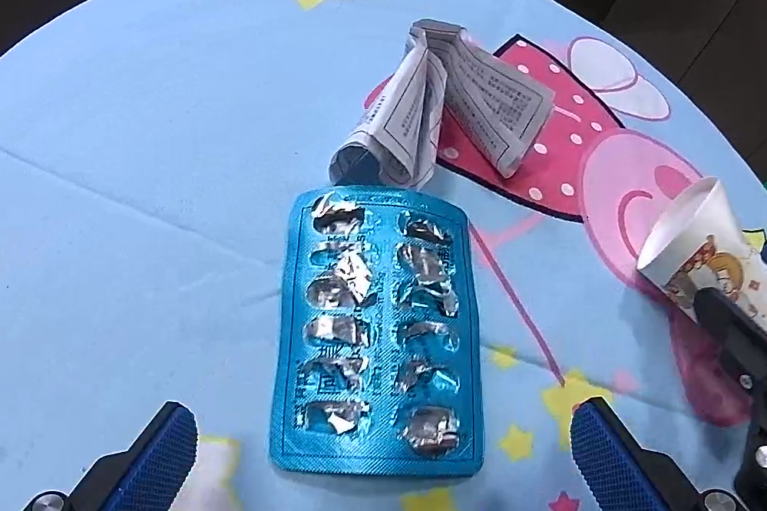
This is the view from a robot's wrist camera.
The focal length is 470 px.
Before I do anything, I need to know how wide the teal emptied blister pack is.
66 mm

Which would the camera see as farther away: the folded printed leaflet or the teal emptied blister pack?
the folded printed leaflet

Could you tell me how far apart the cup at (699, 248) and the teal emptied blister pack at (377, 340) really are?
122 mm

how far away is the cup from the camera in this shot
146 mm

